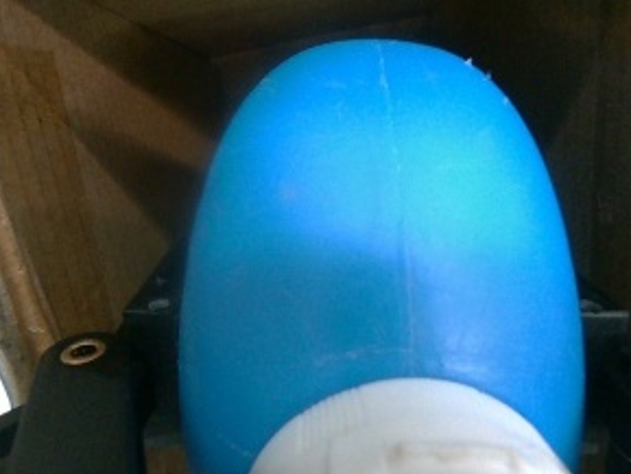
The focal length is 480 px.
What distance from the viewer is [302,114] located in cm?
7.2

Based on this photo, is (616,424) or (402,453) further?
(616,424)

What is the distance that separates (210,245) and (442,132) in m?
0.039

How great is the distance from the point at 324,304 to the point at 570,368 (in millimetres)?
39

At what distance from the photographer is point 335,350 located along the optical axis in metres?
0.064

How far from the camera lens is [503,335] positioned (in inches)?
2.62

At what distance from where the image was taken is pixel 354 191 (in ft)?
0.220

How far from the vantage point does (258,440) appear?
64 mm

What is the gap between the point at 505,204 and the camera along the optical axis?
71 mm

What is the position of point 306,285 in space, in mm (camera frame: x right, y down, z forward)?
(-1, 7, 65)

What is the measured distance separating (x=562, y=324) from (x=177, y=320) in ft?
0.196

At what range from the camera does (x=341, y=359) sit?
6.3 cm

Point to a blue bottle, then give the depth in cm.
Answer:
(378, 263), 6.5 cm

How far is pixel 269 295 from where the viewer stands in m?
0.066

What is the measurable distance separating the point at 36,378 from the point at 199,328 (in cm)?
2.3

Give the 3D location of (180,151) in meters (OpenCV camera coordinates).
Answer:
(-0.045, -0.029, 0.158)
